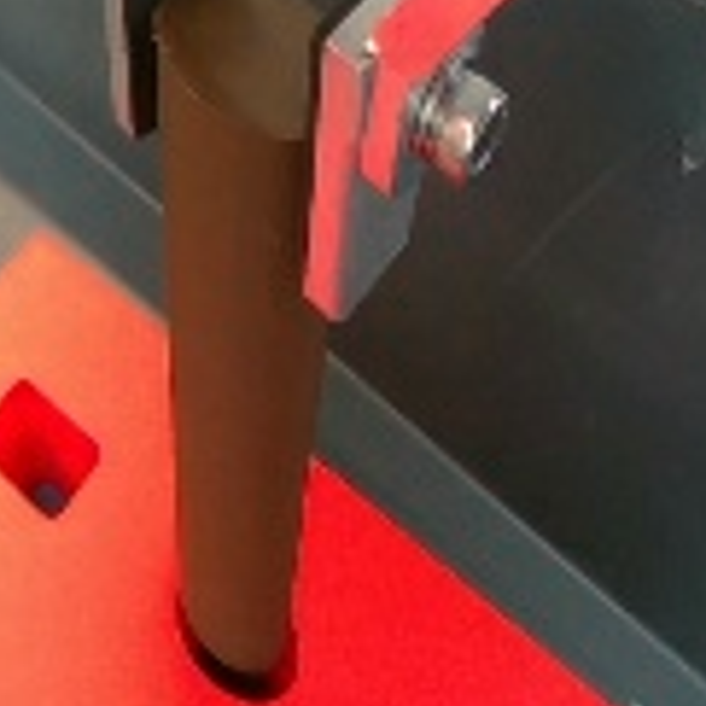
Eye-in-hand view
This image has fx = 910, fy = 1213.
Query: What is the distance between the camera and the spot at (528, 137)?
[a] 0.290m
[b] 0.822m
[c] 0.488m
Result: [a] 0.290m
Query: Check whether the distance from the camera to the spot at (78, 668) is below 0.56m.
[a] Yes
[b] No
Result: [a] Yes
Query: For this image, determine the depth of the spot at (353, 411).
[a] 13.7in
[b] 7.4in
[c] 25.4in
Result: [a] 13.7in
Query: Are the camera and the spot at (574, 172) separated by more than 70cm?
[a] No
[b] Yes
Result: [a] No
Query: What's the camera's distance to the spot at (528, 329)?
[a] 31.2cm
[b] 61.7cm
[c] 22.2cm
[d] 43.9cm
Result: [a] 31.2cm
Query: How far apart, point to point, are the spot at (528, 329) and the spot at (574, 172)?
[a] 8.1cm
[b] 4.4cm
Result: [b] 4.4cm
